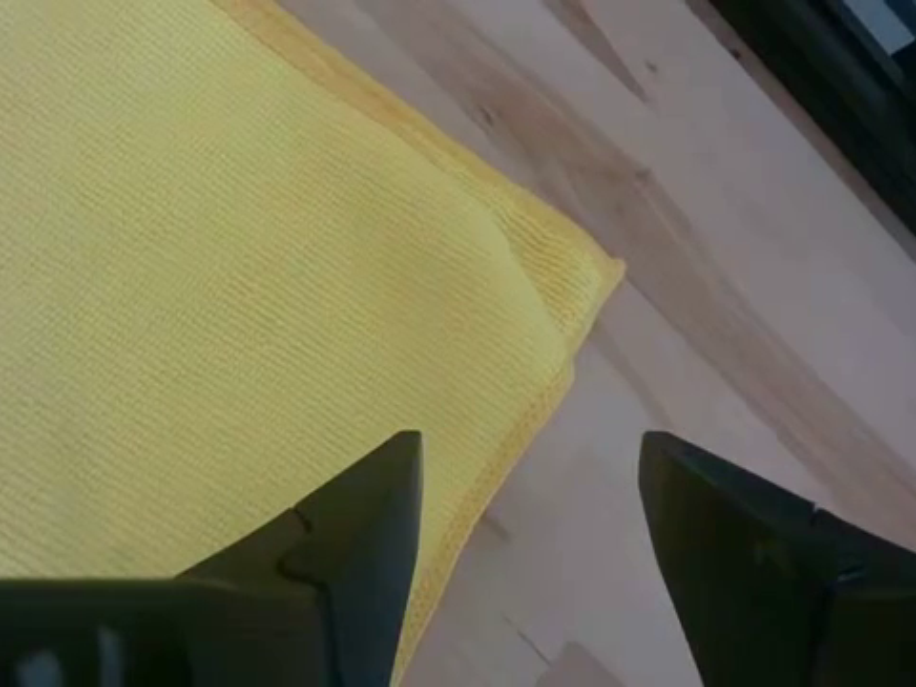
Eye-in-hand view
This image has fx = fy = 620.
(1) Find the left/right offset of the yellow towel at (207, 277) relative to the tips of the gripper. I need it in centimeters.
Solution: left 7.7 cm
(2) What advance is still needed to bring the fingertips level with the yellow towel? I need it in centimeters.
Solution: 5.2 cm
